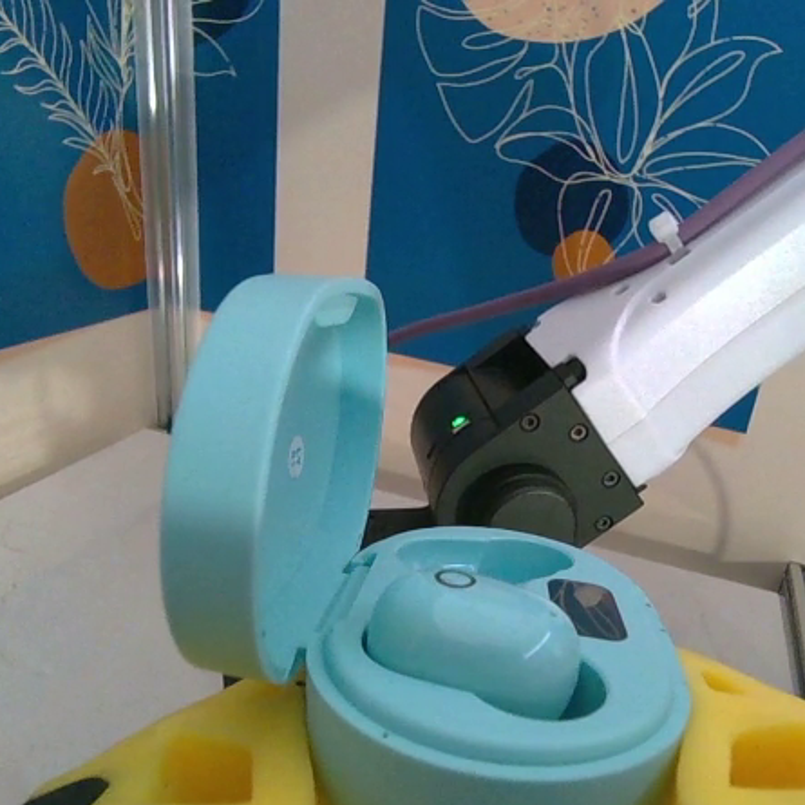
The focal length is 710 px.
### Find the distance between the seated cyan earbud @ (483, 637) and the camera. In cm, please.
6.6 centimetres.

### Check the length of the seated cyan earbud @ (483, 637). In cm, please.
2.1 centimetres.

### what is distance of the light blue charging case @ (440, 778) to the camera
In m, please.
0.058 metres.

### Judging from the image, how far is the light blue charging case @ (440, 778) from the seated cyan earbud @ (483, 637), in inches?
0.5 inches.

